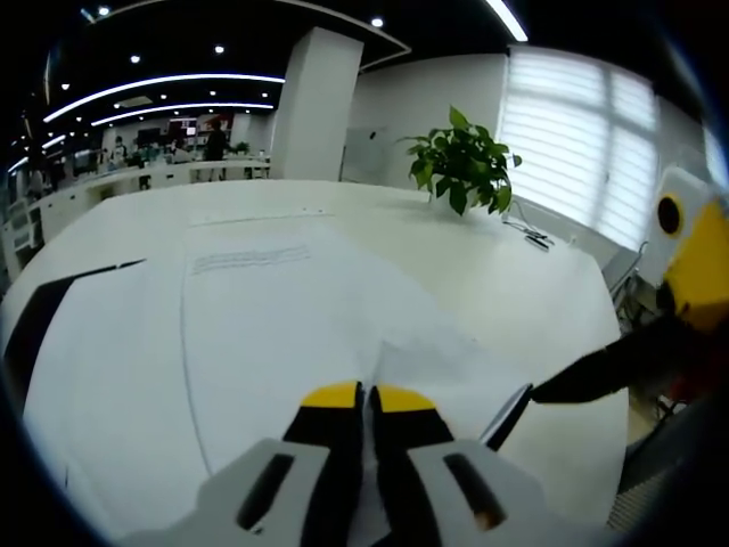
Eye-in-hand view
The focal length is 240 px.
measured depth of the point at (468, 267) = 0.338 m
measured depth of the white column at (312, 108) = 2.192 m
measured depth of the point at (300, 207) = 0.494 m
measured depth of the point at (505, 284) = 0.307 m
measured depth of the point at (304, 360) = 0.127 m
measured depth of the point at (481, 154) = 0.616 m
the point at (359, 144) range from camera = 3.113 m
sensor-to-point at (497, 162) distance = 0.627 m
